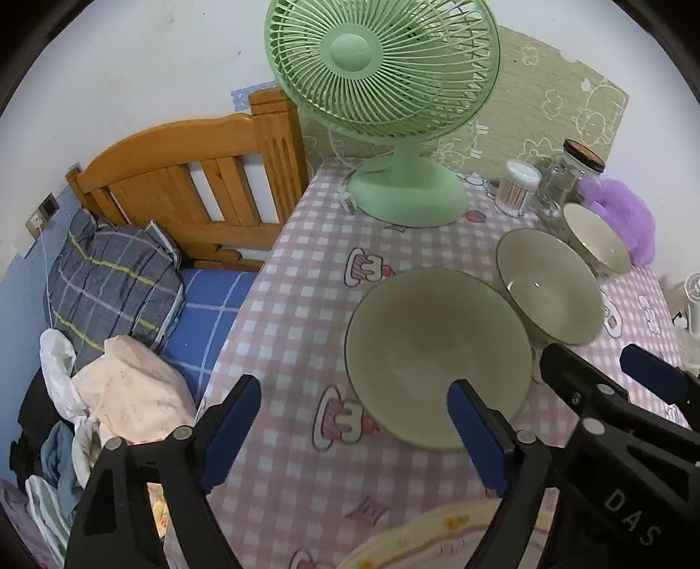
Input: The spot at pixel column 452, row 259 further away than the spot at pixel column 220, row 138? Reply YES or NO.
Output: NO
Input: how far away is the spot at pixel column 295, row 395 from the camera in this shot
(in centimeters) Leave out the unit.
Output: 21.4
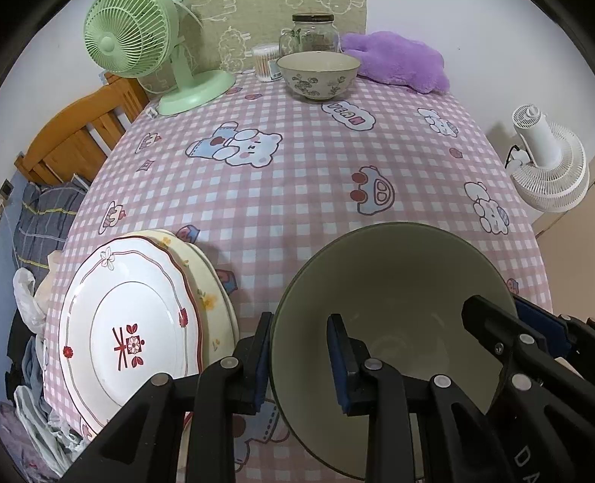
Input: The spot at pixel column 164, row 190 further away than the spot at pixel column 250, row 408? Reply YES or NO.
Output: YES
Input: how far away is the spot at pixel column 310, row 446 from the camera in this shot
(in centimeters) Leave out the unit.
Output: 6.7
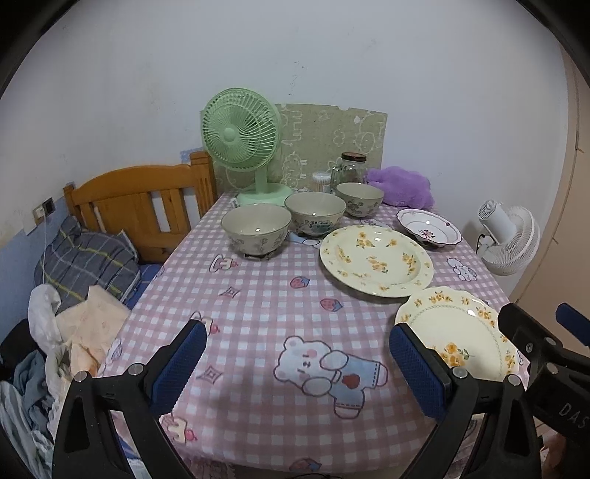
Input: The spot at pixel column 425, row 133 further away than the spot at pixel column 162, row 304? Reply YES or NO.
Output: YES
Input: how far away is the spot at pixel column 287, row 73 from the camera in this shot
(in centimeters) Leave out the unit.
Output: 50.9
